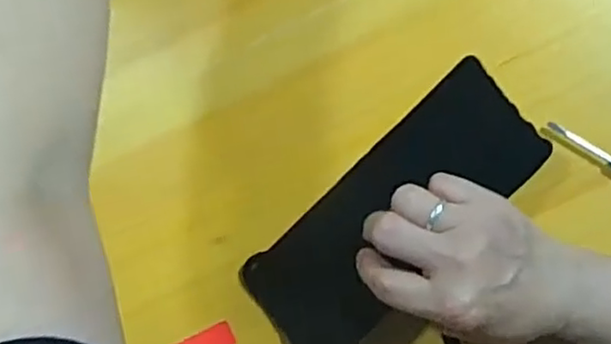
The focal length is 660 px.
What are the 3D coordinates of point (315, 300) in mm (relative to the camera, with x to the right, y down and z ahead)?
(6, 77, 393)

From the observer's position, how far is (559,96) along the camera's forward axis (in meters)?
0.406

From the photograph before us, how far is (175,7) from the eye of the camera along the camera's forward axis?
16.67 inches

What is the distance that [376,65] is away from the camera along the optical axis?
1.371 feet

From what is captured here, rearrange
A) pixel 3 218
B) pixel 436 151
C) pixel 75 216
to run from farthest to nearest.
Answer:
pixel 436 151 → pixel 75 216 → pixel 3 218

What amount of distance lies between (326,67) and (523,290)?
184 millimetres

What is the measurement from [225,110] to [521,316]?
8.52 inches

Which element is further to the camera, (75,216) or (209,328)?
(209,328)

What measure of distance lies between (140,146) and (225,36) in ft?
0.281

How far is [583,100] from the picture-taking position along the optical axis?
40.6 cm

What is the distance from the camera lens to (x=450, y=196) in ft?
1.171

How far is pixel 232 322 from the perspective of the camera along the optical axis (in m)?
0.417

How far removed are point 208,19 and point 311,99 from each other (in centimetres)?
8.1

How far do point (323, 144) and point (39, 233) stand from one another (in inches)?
7.27

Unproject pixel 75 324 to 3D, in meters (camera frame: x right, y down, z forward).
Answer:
(-0.091, 0.061, 0.273)

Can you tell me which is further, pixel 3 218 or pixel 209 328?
pixel 209 328

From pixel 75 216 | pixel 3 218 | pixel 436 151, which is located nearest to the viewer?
pixel 3 218

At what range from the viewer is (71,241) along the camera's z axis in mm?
289

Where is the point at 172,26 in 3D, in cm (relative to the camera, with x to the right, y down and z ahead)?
(-8.0, -8.9, 42.3)

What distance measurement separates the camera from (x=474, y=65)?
1.313 feet

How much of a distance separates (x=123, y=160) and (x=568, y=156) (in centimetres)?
27.5

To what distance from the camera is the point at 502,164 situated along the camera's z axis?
0.396m
